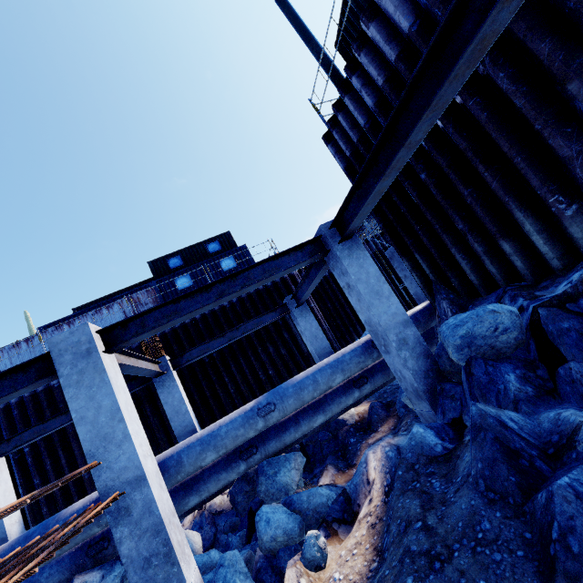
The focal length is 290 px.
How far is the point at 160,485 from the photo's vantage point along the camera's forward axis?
14.6 ft

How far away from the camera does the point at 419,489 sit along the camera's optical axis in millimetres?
3426

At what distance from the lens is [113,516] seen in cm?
392

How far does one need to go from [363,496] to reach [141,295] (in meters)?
15.7

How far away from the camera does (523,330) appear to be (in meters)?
3.92

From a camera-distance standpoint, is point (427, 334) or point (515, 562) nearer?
point (515, 562)

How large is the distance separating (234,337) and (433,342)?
6273 mm

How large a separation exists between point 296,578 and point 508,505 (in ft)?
9.93

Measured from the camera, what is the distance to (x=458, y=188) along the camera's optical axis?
18.2 feet

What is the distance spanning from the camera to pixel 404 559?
2701mm

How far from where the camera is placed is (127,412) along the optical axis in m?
4.52

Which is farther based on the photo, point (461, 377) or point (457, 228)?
point (457, 228)

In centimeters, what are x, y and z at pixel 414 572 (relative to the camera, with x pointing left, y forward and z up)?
(-104, 248, -239)

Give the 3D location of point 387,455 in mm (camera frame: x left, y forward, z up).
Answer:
(-1462, 4434, -2501)

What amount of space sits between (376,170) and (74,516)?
646 centimetres

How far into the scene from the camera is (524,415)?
312cm

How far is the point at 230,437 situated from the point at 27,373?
3750 millimetres

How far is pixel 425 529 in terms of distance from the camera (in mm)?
2797

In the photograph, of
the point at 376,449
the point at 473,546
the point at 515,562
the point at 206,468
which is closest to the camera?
the point at 515,562

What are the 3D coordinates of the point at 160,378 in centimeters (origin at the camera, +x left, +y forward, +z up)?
(407, 908, -271)

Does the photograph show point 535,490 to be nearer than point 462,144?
Yes

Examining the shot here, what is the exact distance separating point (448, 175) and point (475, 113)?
1099 millimetres

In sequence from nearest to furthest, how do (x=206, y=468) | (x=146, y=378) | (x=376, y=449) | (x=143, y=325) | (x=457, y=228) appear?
(x=143, y=325) < (x=376, y=449) < (x=457, y=228) < (x=206, y=468) < (x=146, y=378)
